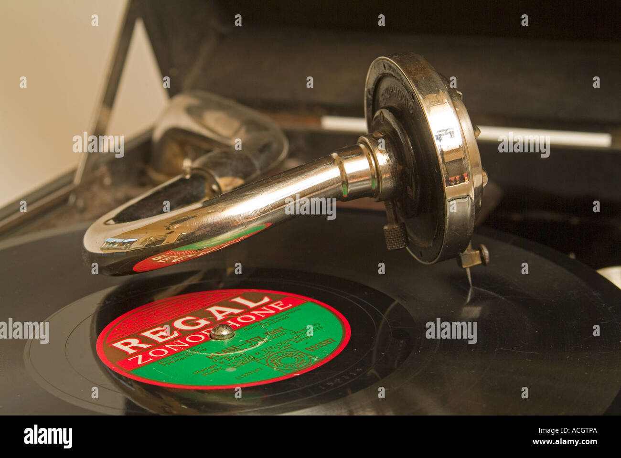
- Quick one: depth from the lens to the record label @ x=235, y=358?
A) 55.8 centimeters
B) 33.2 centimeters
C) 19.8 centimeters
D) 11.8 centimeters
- B) 33.2 centimeters
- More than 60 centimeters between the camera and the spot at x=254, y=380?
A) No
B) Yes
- A) No
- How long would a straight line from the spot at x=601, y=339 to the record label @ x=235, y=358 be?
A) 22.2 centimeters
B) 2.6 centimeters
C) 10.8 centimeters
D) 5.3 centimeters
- C) 10.8 centimeters
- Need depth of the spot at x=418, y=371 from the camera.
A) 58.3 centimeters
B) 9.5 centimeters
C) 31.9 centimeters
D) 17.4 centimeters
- C) 31.9 centimeters
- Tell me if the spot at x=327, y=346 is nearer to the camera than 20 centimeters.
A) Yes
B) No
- B) No
